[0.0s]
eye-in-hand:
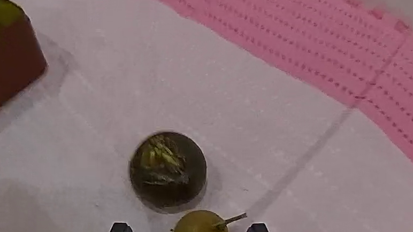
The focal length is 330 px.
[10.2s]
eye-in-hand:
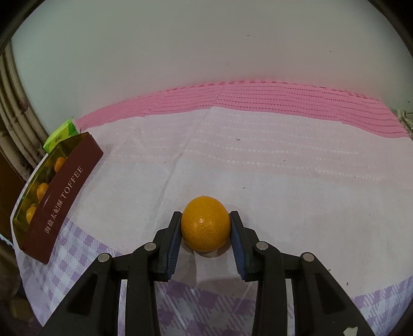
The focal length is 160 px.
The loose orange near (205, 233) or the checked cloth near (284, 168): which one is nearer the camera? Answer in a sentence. The loose orange is closer to the camera.
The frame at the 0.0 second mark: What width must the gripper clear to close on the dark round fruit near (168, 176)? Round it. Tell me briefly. Around 4 cm across.
